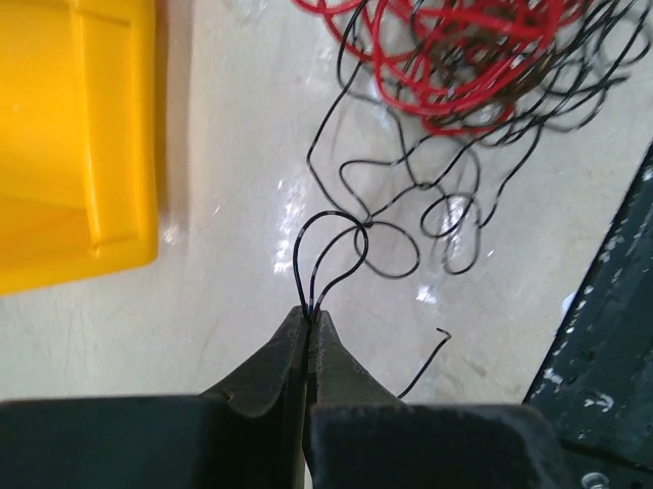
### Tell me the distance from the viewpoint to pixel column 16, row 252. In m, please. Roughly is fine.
around 0.17 metres

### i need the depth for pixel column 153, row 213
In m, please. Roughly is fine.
around 0.18 metres

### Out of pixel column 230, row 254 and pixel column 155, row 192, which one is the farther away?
pixel column 230, row 254

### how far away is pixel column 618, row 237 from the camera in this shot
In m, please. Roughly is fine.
around 0.18 metres

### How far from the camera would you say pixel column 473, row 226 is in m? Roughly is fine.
around 0.19 metres

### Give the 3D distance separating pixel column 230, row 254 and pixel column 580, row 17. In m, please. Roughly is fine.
around 0.19 metres

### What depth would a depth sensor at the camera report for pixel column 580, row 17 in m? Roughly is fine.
around 0.16 metres

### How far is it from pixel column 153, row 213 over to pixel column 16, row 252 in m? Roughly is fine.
around 0.06 metres

